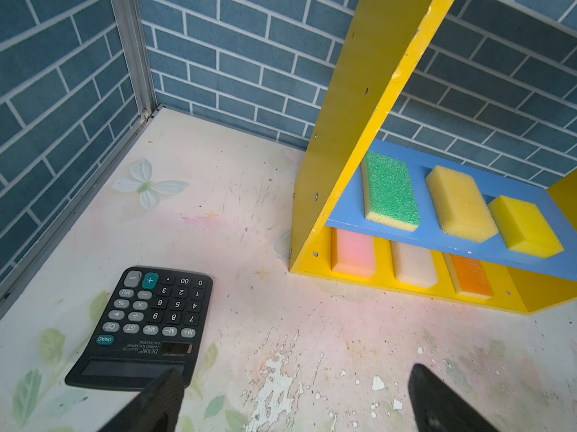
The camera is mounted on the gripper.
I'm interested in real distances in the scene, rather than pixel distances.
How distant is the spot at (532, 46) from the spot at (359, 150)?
48.1 cm.

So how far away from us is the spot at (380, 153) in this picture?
41.0 cm.

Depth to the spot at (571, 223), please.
44.2 cm.

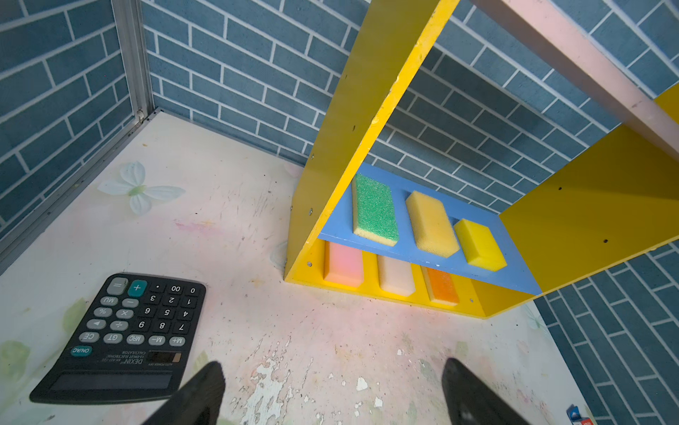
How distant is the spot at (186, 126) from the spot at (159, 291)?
37.5 cm.

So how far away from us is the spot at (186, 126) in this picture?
53.5 cm.

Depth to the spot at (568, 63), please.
19.4 cm.

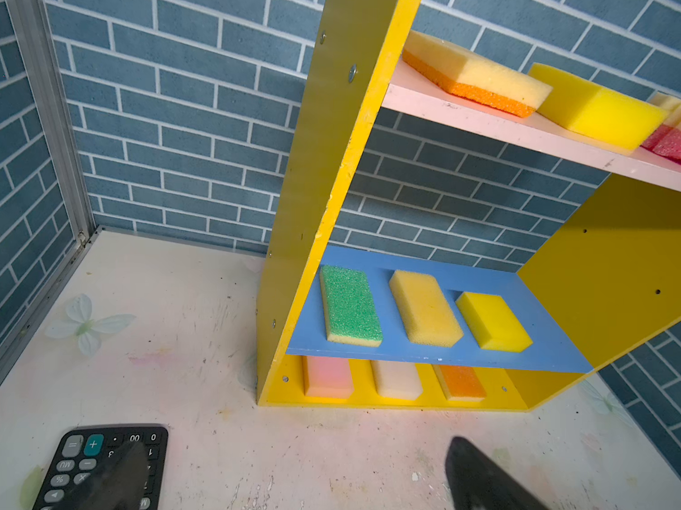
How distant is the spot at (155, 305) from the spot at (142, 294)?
3.4 cm.

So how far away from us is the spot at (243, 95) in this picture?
50.1 cm.

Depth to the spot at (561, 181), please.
71.3 cm.

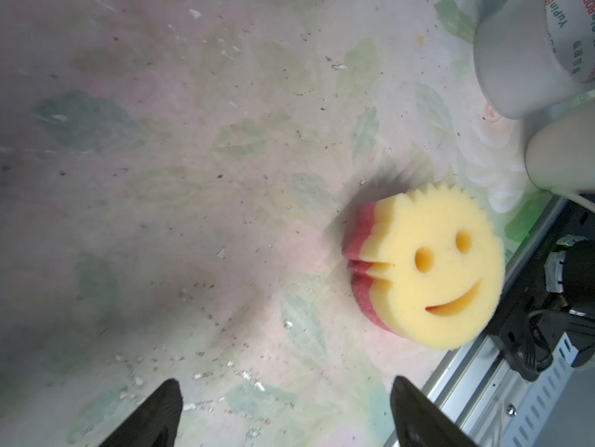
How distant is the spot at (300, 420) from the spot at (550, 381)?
27.0 cm.

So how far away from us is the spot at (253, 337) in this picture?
15.6 cm.

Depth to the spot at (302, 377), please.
16.6 cm.

